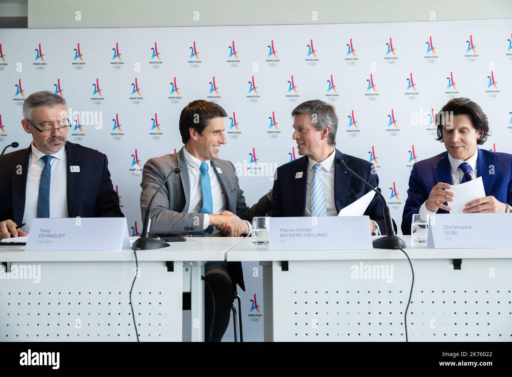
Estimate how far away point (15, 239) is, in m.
1.659
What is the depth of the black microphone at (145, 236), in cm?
139.3
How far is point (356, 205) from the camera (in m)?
1.471
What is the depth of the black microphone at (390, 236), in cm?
130.1
